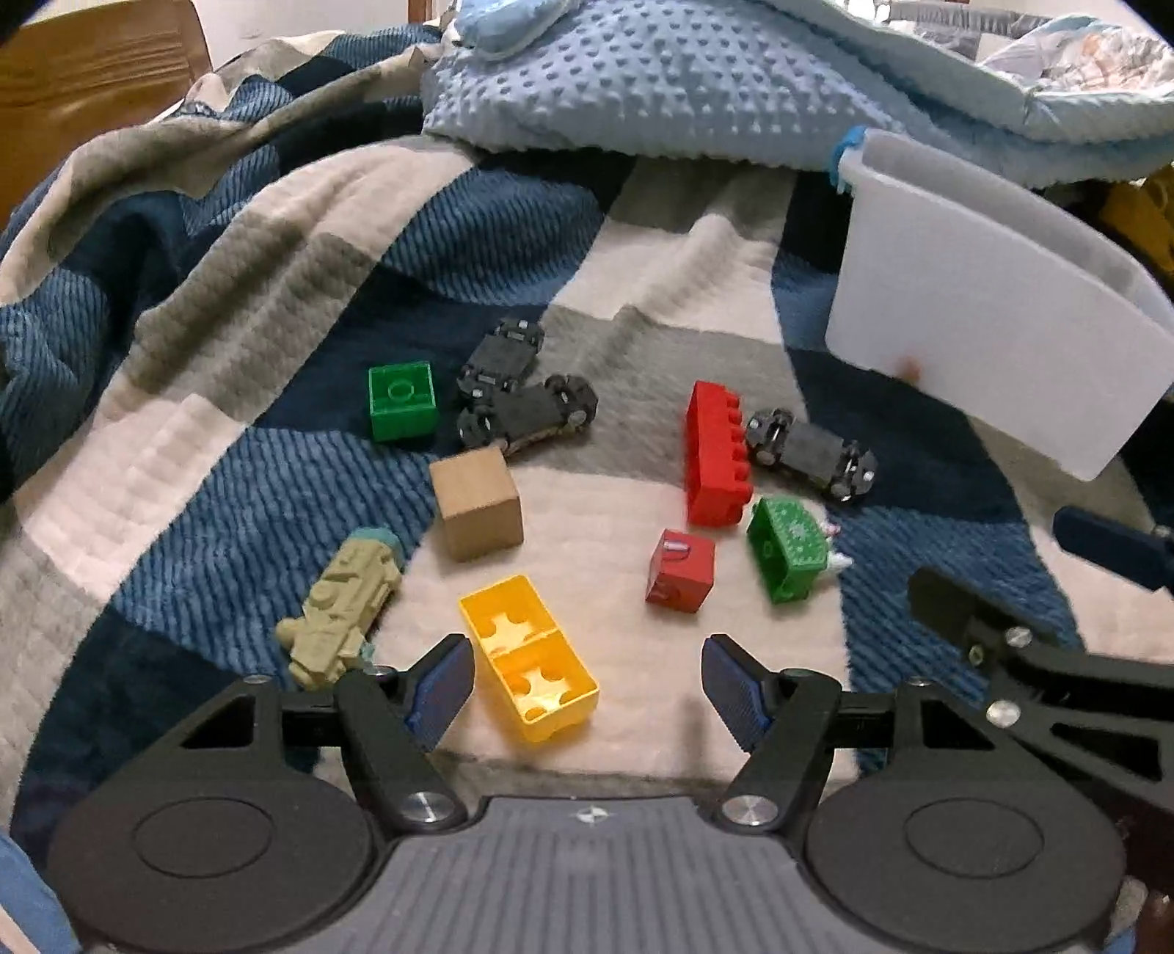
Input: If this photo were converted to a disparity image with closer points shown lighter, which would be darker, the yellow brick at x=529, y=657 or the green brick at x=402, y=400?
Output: the green brick
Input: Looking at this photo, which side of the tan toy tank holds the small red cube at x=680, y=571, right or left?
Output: right
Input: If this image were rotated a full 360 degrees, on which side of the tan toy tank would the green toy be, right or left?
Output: right
